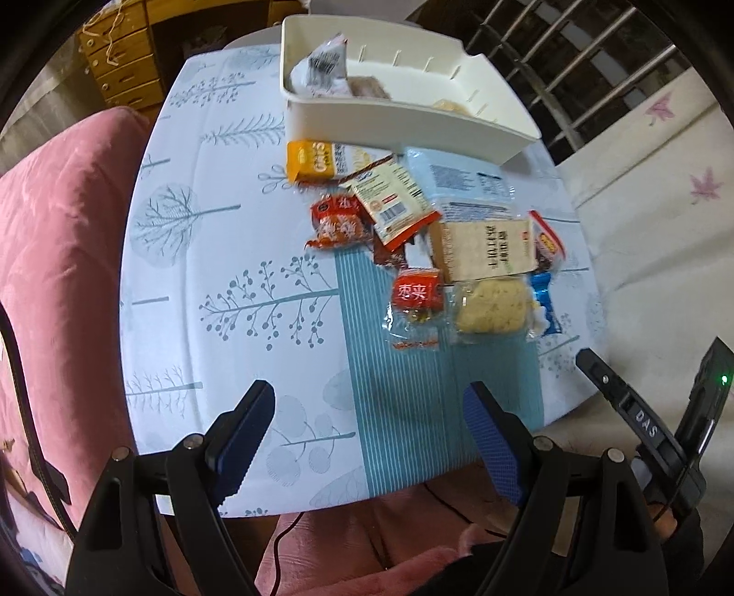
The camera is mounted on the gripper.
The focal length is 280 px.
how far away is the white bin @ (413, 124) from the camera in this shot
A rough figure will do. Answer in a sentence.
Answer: In this image, the depth of the white bin @ (413, 124) is roughly 25cm.
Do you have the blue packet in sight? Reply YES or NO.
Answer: YES
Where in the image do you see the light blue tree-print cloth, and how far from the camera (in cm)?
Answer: (219, 256), 24cm
